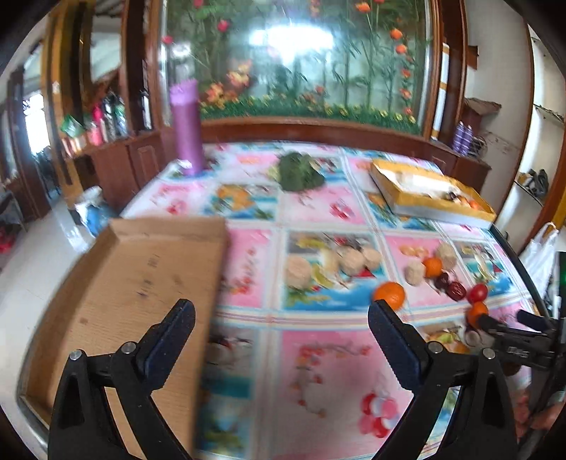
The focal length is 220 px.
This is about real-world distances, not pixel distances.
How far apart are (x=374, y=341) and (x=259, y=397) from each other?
120 millimetres

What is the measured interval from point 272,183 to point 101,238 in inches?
13.02

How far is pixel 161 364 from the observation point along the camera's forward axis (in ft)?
0.216

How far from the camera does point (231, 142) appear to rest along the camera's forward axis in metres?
1.217

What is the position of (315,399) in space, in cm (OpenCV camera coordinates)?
(2.8, 13.3, 14.2)

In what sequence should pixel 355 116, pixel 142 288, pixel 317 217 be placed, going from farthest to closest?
1. pixel 355 116
2. pixel 317 217
3. pixel 142 288

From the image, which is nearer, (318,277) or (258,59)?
(318,277)

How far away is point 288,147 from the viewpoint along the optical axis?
1.836ft

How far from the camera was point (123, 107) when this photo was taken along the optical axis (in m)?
1.052

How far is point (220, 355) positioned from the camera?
17.1 cm

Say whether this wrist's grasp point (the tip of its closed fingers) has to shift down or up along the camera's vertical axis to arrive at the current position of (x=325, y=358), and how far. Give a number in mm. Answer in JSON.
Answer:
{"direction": "down", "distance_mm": 73}

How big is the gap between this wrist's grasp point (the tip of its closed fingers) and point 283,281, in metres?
0.111

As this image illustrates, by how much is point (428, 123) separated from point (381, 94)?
1.240 feet

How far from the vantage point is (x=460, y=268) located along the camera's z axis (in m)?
0.251

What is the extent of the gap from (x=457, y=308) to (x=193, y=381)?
30.4cm

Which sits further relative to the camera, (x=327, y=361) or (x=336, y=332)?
(x=336, y=332)

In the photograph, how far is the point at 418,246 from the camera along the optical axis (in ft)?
0.944

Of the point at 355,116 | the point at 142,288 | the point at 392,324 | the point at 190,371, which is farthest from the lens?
the point at 355,116

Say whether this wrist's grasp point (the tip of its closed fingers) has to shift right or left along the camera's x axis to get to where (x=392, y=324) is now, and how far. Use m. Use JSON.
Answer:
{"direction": "right", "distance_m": 0.050}

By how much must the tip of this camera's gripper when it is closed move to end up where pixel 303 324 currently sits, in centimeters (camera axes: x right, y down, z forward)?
(2.1, 4.9, 7.0)

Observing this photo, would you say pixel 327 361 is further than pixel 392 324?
Yes

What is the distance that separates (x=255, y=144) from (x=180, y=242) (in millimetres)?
406

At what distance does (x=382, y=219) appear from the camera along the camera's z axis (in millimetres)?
337

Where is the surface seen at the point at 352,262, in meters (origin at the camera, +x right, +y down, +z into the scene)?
(0.081, 0.027, 0.239)

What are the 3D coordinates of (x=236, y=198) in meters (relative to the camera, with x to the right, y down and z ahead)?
(-0.080, -0.070, 0.377)

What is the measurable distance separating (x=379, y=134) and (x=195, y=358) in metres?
1.403

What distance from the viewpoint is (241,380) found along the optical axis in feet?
0.506
